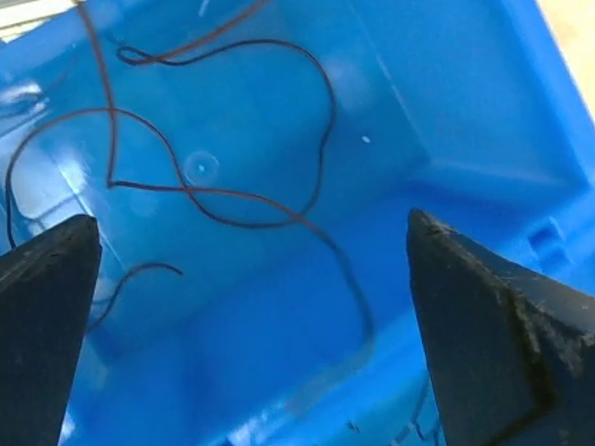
Query: Sideways move to line up with the blue bin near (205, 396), please. [centimetres] Tell me briefly.
Result: Close to 1.6 centimeters to the left.
